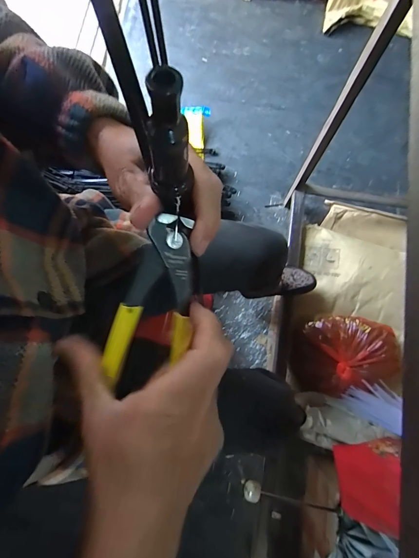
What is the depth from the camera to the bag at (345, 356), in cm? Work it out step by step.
Opposite edges: (291, 356), (401, 356)
Physical span parallel to the image plane ≈ 33.5 cm
Apparent span = 401 - 291 = 110 px
Focal length ≈ 300 px
Distance from the camera = focal length · physical span / apparent span = 300 · 33.5 / 110 = 91.4 cm
